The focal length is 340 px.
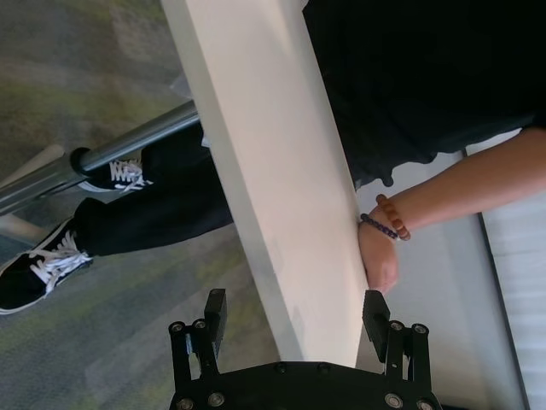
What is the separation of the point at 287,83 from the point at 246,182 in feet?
0.58

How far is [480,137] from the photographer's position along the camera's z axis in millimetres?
531

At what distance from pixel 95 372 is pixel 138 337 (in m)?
0.15

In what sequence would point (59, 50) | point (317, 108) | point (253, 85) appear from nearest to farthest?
point (253, 85), point (317, 108), point (59, 50)

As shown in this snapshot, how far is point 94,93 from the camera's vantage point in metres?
1.08

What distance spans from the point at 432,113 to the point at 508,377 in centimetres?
128.2

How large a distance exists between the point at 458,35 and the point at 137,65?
116.0 centimetres

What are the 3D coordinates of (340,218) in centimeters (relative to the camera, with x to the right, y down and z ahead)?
(8.4, 1.4, 41.6)

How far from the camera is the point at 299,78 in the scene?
39.0cm

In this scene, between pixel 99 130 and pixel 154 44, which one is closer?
pixel 99 130

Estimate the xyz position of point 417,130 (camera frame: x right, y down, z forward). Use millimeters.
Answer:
(237, -125, 549)

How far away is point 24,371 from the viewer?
0.76m

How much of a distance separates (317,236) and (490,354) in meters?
1.38

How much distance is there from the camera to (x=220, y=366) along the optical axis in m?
1.30

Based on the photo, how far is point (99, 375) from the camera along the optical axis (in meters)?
0.90

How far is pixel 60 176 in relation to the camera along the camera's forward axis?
525mm

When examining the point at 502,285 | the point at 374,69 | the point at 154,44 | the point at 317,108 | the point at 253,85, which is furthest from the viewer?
the point at 154,44

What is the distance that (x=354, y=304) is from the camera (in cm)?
38.2

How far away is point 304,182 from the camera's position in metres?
0.31

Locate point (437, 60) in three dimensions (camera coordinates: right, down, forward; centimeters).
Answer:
(24.6, -21.9, 49.9)

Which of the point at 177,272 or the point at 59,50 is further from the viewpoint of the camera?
the point at 177,272

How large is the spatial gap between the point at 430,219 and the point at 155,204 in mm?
494

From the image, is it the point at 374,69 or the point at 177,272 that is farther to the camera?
the point at 177,272
